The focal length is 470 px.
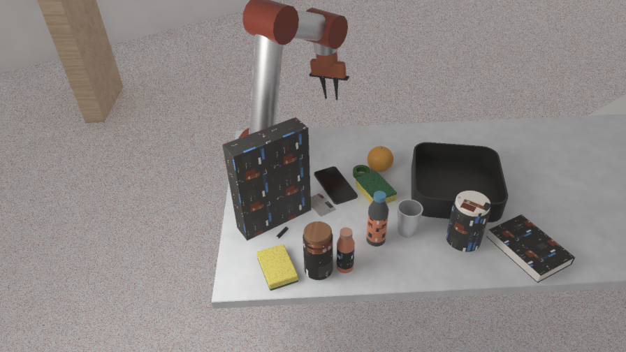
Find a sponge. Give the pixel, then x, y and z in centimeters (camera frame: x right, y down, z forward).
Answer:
(374, 184), at (18.2, 2.6, 139.9)

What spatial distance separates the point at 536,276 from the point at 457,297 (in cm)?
84.5

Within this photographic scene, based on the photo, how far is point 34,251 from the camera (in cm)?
220.4

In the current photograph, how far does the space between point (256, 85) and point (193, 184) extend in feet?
4.539

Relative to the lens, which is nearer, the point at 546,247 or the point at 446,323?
the point at 546,247

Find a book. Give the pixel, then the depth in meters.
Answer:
(530, 248), 1.203 meters

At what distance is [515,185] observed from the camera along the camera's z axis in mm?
1431

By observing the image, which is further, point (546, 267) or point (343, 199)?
point (343, 199)

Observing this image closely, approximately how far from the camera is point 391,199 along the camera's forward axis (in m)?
1.377

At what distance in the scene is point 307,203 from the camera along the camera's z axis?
1.340m

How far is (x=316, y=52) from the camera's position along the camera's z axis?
1.453 meters

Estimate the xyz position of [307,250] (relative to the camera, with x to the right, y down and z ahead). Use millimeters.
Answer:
(-12, 174, 1112)

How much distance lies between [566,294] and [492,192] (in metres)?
0.873

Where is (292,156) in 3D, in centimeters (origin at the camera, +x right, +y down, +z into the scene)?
(-5.2, -5.1, 120.5)

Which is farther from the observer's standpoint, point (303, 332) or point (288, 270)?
point (303, 332)

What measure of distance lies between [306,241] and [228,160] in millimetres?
268

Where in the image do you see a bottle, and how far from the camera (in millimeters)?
[345, 251], 1137 millimeters

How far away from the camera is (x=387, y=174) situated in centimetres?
148.2

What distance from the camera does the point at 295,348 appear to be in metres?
1.797

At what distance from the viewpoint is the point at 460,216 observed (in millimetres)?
1167
